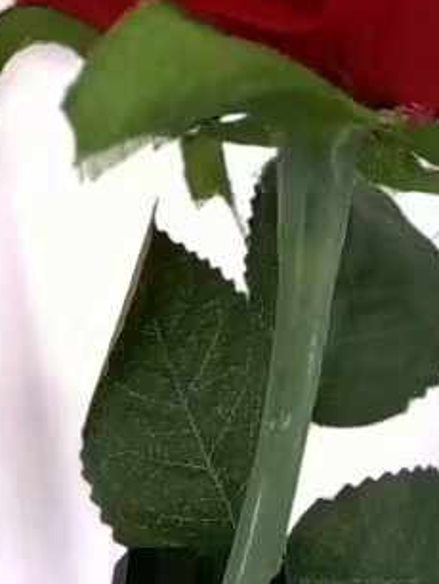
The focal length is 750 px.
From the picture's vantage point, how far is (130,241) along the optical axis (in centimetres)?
29.9

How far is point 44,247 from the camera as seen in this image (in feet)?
0.958

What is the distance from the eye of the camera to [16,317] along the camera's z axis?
291 millimetres

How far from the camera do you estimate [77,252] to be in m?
0.294

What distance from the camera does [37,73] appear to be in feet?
0.955

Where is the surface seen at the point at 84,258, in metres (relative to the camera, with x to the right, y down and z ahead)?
(-0.053, -0.013, 0.294)

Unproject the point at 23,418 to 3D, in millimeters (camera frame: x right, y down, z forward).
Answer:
(-75, 48, 292)

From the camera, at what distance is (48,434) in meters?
0.292

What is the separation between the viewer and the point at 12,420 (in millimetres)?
292

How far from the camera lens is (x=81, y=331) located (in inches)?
11.54

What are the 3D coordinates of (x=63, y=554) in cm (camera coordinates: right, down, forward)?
(-5.9, 9.8, 29.5)

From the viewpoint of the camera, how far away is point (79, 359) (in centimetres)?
29.3
